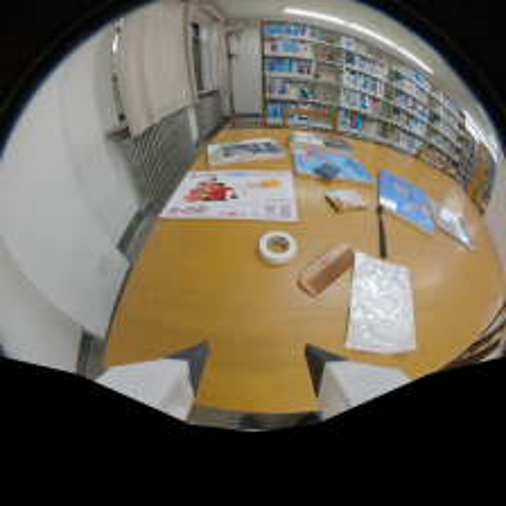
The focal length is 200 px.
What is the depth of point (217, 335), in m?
0.260
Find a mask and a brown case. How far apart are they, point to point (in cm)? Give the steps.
Mask: pixel (380, 301), depth ≈ 27.5 cm
Brown case: pixel (326, 269), depth ≈ 31.9 cm
Offset across the image ≈ 10.4 cm
Depth offset = 31.9 - 27.5 = 4.4 cm
Straight-line distance = √(offset across the image² + depth offset²) = √(10.4² + 4.4²) = 11.3 cm
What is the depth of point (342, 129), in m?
1.884
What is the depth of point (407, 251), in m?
0.341
